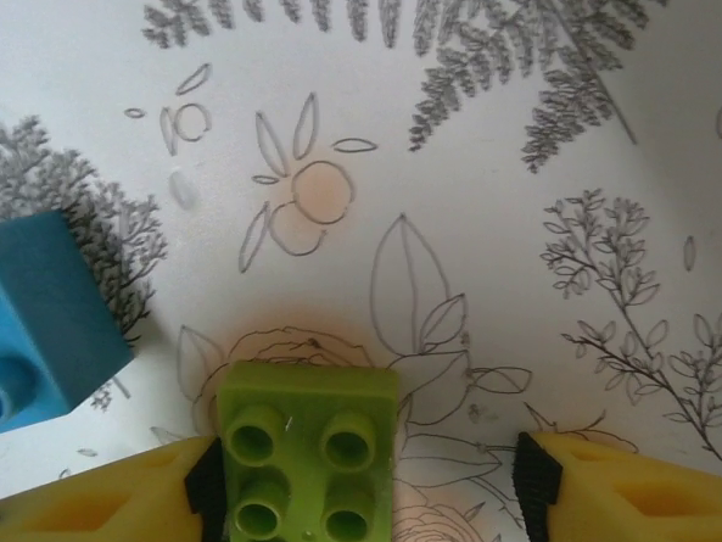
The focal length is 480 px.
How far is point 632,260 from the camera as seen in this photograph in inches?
3.12

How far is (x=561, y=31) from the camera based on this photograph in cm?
7.1

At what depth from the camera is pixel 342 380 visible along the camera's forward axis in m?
0.084

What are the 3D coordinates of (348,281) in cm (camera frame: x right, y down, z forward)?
(-0.2, 0.2, 8.5)

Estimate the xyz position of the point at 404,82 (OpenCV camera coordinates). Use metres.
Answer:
(0.007, -0.030, 0.075)

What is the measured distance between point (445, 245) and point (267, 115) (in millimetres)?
37

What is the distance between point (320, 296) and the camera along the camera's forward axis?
0.282 ft

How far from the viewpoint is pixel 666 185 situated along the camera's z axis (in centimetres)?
7.5

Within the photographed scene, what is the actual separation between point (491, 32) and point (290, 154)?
0.036 meters

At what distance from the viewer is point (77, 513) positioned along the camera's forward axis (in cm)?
7.0

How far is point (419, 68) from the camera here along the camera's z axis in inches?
2.91

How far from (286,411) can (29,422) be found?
41mm

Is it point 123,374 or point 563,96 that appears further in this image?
point 123,374

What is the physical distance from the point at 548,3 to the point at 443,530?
99mm

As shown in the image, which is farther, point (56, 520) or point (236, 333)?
point (236, 333)

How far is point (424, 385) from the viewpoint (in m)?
0.089

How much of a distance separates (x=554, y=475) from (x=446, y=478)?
0.085 feet

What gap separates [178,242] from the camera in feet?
0.281

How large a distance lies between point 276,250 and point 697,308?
74mm

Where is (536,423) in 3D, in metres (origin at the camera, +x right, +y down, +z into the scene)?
(0.033, 0.029, 0.090)
